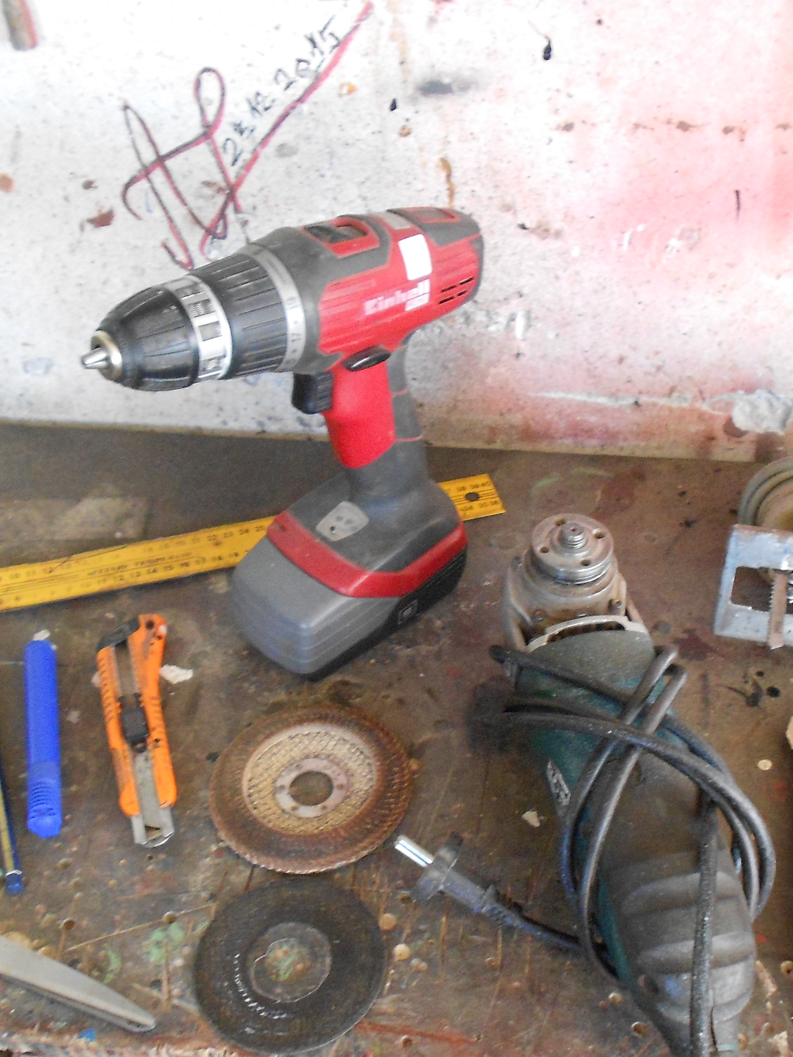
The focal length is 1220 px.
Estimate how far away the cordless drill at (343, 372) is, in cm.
63.0
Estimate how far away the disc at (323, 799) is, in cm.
63.3
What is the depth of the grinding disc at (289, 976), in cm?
56.9
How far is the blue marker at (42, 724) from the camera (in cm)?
65.4
